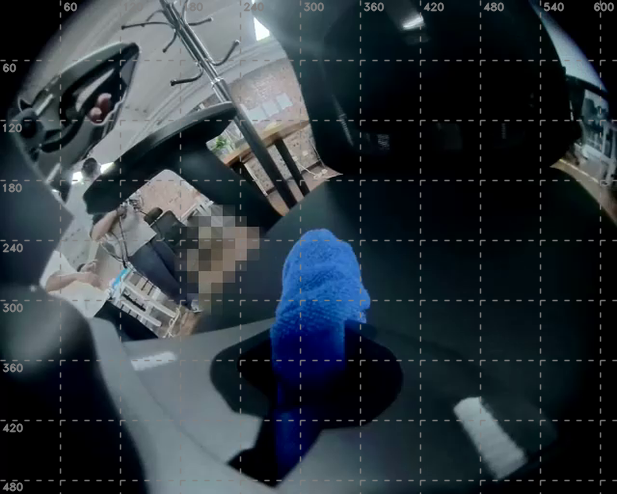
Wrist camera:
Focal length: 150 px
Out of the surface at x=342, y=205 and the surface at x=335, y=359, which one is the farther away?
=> The surface at x=342, y=205.
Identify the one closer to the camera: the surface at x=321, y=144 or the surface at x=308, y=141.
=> The surface at x=321, y=144.
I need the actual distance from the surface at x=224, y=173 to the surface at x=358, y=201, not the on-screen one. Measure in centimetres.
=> 20.8 cm.
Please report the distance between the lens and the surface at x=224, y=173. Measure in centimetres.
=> 18.8 cm.
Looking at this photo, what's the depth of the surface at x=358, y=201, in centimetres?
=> 21.2 cm.
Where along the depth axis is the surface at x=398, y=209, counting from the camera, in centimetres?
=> 16.8 cm.
